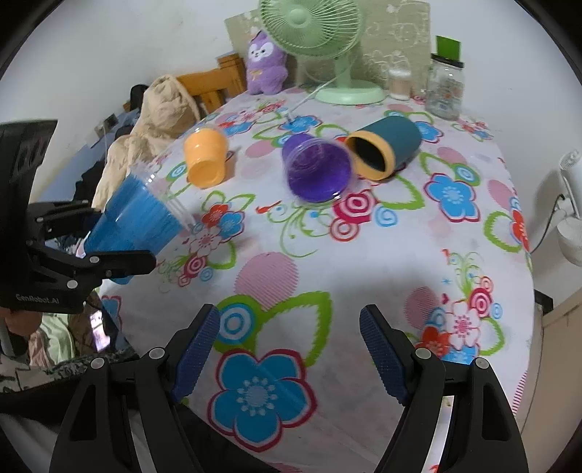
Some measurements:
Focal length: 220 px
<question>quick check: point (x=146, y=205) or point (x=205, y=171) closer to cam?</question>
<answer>point (x=146, y=205)</answer>
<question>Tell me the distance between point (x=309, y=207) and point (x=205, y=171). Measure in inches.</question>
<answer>approx. 6.0in</answer>
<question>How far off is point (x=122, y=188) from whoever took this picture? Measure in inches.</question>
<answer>approx. 4.9in</answer>
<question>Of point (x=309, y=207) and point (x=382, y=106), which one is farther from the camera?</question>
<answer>point (x=382, y=106)</answer>
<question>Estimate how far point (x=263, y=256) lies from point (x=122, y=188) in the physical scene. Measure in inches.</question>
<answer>approx. 5.6in</answer>
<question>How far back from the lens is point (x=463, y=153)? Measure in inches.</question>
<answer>approx. 10.1in</answer>
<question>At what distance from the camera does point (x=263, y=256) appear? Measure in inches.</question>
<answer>approx. 8.6in</answer>
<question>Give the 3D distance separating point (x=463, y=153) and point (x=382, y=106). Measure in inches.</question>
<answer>approx. 8.3in</answer>
